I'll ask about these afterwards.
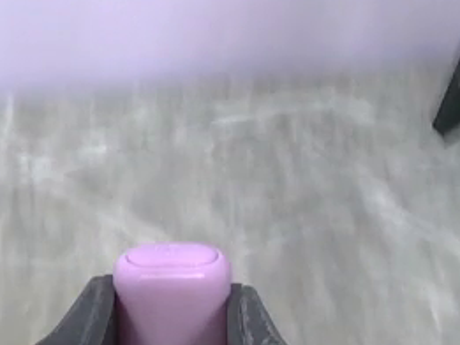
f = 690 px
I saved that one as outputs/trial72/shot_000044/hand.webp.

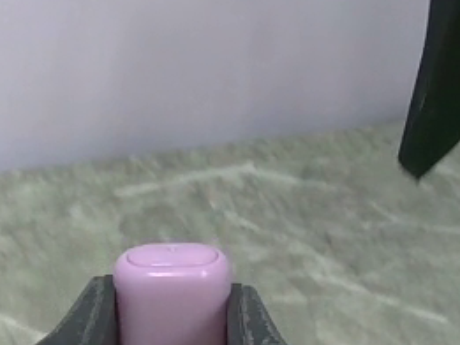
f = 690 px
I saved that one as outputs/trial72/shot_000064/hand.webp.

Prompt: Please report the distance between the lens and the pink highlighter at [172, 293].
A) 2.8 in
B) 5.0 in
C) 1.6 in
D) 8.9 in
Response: B

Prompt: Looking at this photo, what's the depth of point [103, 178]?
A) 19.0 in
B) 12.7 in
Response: A

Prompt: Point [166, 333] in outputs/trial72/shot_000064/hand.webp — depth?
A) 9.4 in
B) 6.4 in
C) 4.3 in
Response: C

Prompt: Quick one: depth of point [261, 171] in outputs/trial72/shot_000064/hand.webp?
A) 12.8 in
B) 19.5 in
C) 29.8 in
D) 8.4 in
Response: B

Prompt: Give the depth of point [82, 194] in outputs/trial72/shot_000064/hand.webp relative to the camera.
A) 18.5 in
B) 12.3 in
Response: A

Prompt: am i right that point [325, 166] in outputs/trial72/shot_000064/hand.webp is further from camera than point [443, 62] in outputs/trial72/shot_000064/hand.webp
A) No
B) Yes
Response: B

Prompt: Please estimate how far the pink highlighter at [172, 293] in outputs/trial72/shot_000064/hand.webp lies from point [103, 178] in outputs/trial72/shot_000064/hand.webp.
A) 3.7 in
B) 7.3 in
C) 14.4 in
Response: C

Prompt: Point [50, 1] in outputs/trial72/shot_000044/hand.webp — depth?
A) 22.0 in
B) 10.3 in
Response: A

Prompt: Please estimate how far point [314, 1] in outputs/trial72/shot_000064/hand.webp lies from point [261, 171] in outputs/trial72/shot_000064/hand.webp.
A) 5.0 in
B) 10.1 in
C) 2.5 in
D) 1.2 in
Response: A

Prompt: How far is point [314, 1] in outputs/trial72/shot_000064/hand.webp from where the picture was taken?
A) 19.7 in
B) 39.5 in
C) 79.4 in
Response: A

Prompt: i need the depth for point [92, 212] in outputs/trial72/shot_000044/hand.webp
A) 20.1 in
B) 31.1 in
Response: A

